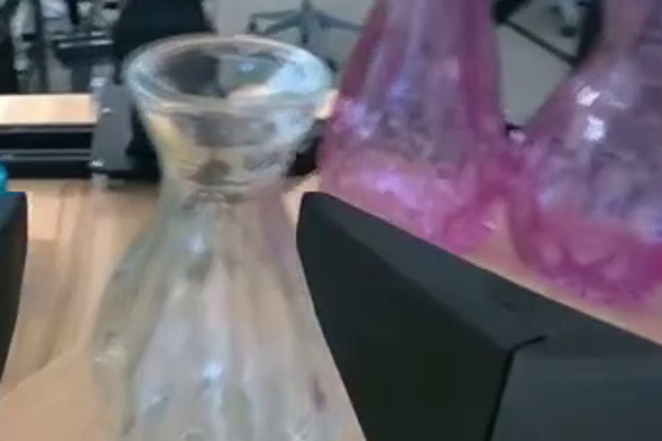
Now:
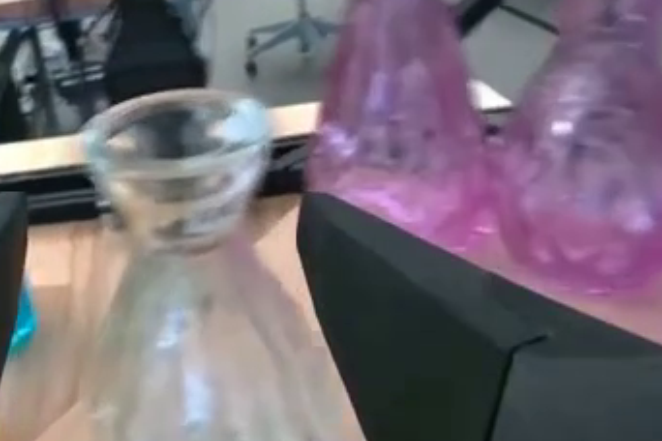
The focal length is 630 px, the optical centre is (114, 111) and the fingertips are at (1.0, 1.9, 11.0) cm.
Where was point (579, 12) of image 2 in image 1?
[629, 14]
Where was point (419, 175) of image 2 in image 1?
[435, 164]
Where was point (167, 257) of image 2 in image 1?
[198, 202]
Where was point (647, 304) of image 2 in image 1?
[649, 313]
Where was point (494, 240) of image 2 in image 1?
[502, 237]
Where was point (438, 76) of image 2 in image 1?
[468, 65]
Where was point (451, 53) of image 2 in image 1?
[485, 42]
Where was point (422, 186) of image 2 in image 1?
[437, 177]
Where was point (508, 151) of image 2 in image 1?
[530, 148]
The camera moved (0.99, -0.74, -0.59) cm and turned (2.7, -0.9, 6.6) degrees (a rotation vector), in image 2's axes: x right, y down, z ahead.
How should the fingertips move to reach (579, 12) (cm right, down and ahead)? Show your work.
Match in image 1: (629, 14)
Lens distortion: small
Corrected for the turn = (629, 14) rotated by (-2.7, 0.9, -6.6) degrees = (628, -16)
Parallax in x = 628 − 579 = 49 px
Pixels from centre = 628 − 114 = 514 px
Depth = (focal length × move right − pixels from centre × move ahead) ÷ parallax = (630 × 0.99 − 514 × (-0.59)) ÷ 49 = (623.7 − (-303.26)) ÷ 49 = 926.96 ÷ 49 = 18.9 cm
Right of the camera ≈ 14.2 cm
Down from the camera ≈ -3.0 cm
Offset = (right, down, depth) − fingertips = (14.2, -3.0, 18.9) − (1.0, 1.9, 11.0) = (13.2, -4.9, 7.9) cm
Would the fingertips close on that exact spot? no
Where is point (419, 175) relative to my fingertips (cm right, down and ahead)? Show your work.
Match in image 1: (435, 164)
Lens distortion: small
Corrected for the turn = (435, 164) rotated by (-2.7, 0.9, -6.6) degrees = (455, 156)
Parallax in x = 455 − 419 = 36 px
Pixels from centre = 455 − 114 = 341 px
Depth = (focal length × move right − pixels from centre × move ahead) ÷ parallax = (630 × 0.99 − 341 × (-0.59)) ÷ 36 = (623.7 − (-201.19)) ÷ 36 = 824.89 ÷ 36 = 22.9 cm
Right of the camera = (x − centre x) × depth ÷ focal length = (419 − 114) × 22.9 ÷ 630 = 11.1 cm
Down from the camera = (y − centre y) × depth ÷ focal length = (175 − 111) × 22.9 ÷ 630 = 2.3 cm
Offset = (right, down, depth) − fingertips = (11.1, 2.3, 22.9) − (1.0, 1.9, 11.0) = (10.1, 0.4, 11.9) cm
Would the fingertips close on that exact spot? no
